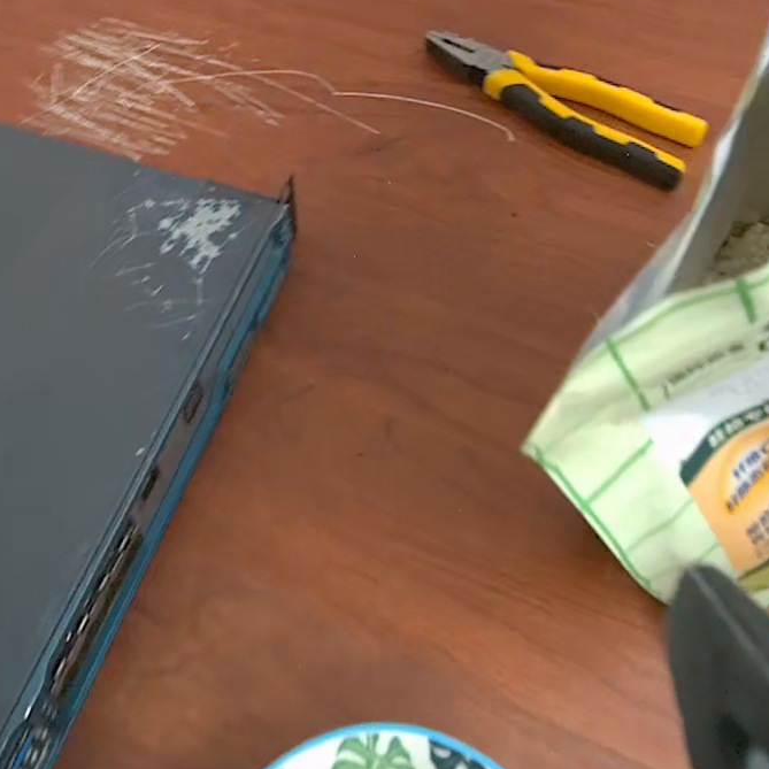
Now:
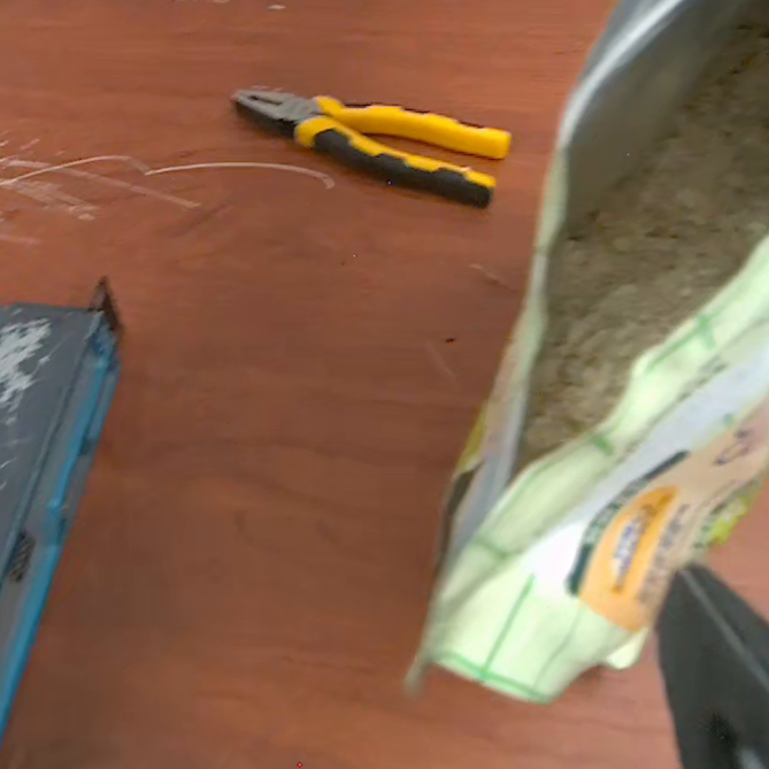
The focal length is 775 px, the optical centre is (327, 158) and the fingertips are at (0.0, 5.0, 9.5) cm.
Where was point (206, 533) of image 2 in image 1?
[356, 430]
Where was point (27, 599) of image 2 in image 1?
[192, 441]
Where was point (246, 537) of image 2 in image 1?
[393, 442]
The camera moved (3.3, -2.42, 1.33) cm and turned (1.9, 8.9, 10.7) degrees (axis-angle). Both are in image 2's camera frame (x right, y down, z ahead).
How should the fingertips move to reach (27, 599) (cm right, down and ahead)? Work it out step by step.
Same point in image 1: (192, 441)
Lens distortion: small
With the camera's turn undone = (192, 441) rotated by (-1.9, -8.9, -10.7) degrees = (123, 514)
Parallax in x = 123 − 27 = 96 px
Pixels from centre = 123 − 327 = -204 px
Depth = (focal length × move right − pixels from centre × move ahead) / parallax = (775 × 3.3 − (-204) × 1.33) / 96 = (2557.5 − (-271.32)) / 96 = 2828.82 / 96 = 29.5 cm
Right of the camera ≈ -11.4 cm
Down from the camera ≈ 15.7 cm
From the fingertips = (right, down, depth) − fingertips = (-11.4, 15.7, 29.5) − (0.0, 5.0, 9.5) = (-11.4, 10.7, 20.0) cm
Between the fingers? no
